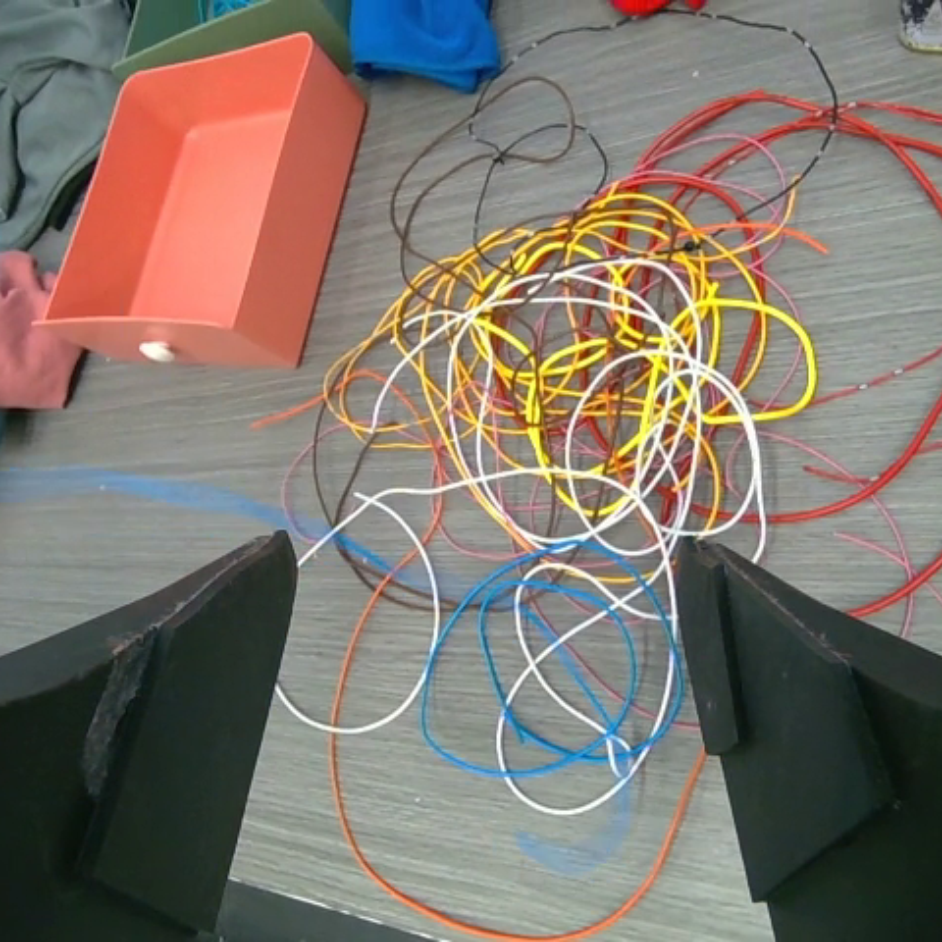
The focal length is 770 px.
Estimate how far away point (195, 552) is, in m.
0.475
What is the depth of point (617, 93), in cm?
42.0
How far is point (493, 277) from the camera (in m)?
0.414
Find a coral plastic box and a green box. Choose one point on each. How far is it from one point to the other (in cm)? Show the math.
Coral plastic box: pixel (207, 224), depth ≈ 55.0 cm
Green box: pixel (189, 40), depth ≈ 51.2 cm
Offset across the image ≈ 11.3 cm
Depth offset = 55.0 − 51.2 = 3.8 cm
Distance = √(offset across the image² + depth offset²) = √(11.3² + 3.8²) = 11.9 cm
